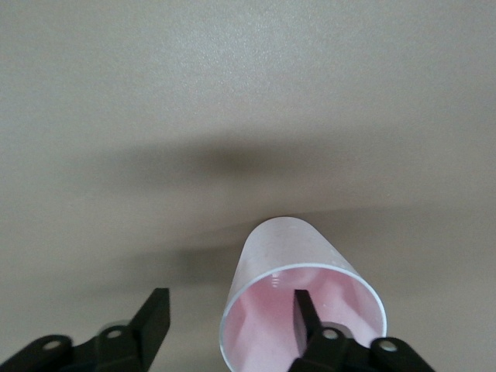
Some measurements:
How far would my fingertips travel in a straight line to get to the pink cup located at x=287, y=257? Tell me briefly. The distance separating the pink cup located at x=287, y=257 from the fingertips is 4.9cm.
